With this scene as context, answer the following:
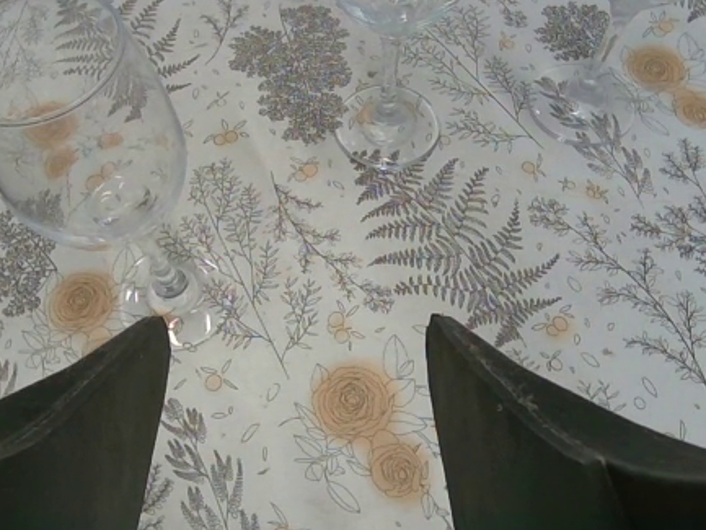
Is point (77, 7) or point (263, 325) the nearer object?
point (77, 7)

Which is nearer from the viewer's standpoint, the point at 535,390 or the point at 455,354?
the point at 535,390

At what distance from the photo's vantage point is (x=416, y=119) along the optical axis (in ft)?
1.401

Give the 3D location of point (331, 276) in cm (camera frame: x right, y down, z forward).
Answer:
(-1.3, 0.7, 38.0)

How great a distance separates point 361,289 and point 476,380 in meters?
0.268

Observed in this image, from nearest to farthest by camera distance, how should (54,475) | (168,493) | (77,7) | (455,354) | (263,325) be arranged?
(54,475) → (455,354) → (77,7) → (168,493) → (263,325)

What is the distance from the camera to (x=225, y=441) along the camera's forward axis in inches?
13.24

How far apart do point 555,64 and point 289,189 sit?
20.9cm

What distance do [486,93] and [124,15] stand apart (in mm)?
281

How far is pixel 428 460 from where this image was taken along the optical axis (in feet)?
1.095

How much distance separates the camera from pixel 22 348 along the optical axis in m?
0.358

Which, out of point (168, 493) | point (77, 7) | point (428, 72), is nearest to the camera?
point (77, 7)

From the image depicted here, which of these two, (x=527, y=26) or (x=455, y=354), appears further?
(x=527, y=26)

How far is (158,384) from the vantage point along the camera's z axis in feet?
0.447

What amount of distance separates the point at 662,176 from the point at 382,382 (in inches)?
8.75

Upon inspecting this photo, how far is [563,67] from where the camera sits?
0.451 metres

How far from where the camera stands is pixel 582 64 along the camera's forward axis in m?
0.455

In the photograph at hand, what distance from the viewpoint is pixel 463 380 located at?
0.118m

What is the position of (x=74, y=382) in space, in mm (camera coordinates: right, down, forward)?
(-44, 19, 98)

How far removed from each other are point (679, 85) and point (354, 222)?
24.5 centimetres

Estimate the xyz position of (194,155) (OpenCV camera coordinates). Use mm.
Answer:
(-106, -73, 419)

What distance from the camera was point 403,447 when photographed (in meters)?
0.336

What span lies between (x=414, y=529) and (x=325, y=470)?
0.052m
